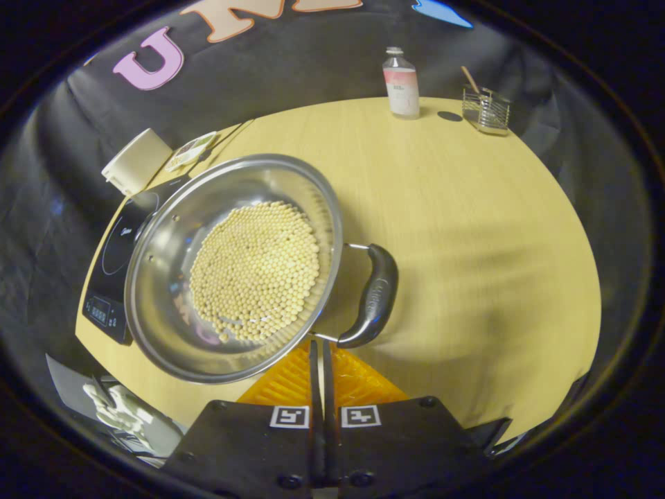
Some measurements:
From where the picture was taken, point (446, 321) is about eighteen centimetres away.
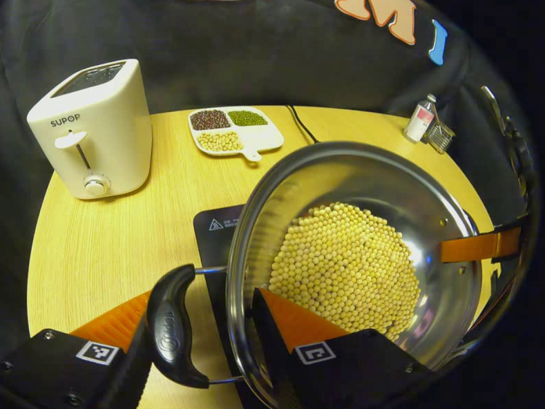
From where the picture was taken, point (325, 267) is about nineteen centimetres away.
